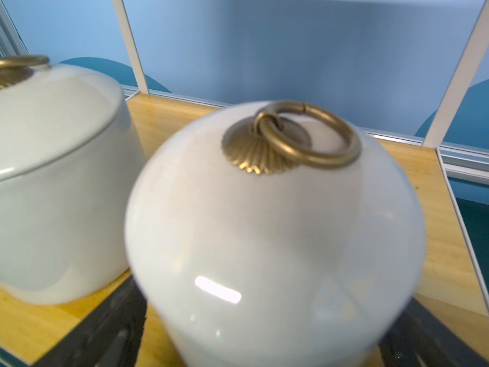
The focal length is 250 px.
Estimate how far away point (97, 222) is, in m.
0.11
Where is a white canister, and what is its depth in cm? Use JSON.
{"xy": [20, 152], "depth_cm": 8.3}
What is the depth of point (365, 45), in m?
0.33
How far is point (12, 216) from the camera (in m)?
0.09
